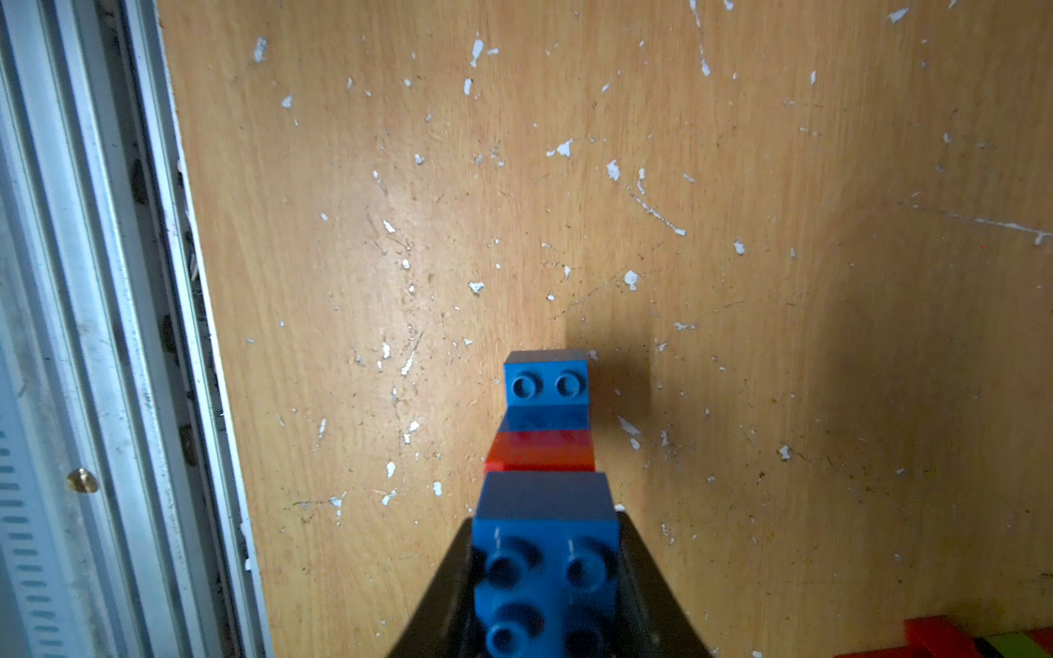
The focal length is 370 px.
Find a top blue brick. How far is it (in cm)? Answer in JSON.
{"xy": [546, 375], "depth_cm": 13.2}
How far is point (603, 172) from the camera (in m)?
0.170
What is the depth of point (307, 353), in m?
0.203
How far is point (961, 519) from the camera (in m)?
0.181
